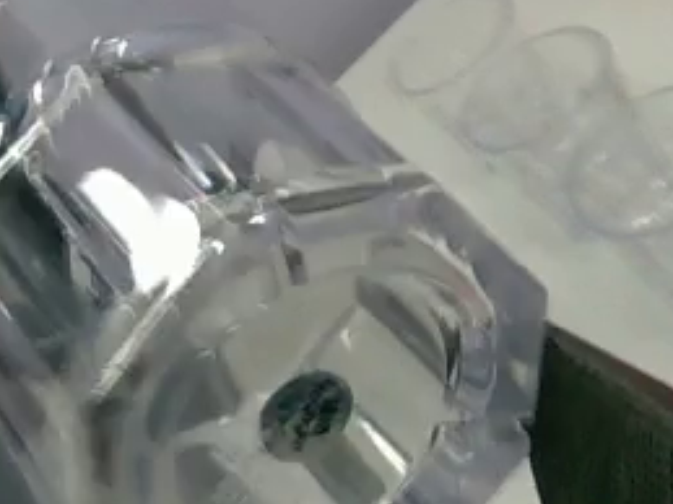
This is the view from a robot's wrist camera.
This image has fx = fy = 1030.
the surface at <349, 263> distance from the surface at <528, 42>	61.8 cm
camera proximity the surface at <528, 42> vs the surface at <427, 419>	The surface at <427, 419>
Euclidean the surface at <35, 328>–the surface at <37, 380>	0.7 cm
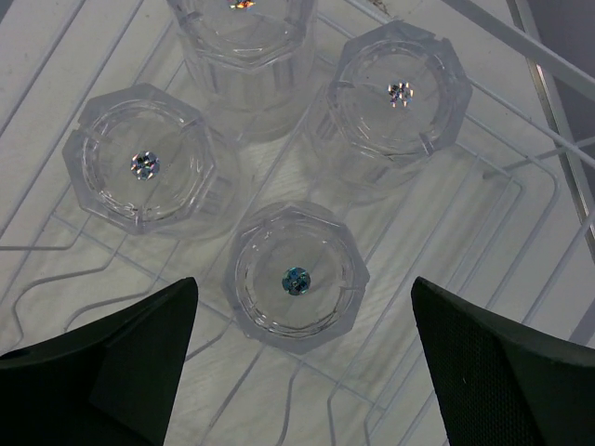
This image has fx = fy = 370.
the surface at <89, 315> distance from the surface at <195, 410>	10.8 cm
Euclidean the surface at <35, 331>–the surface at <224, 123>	20.9 cm
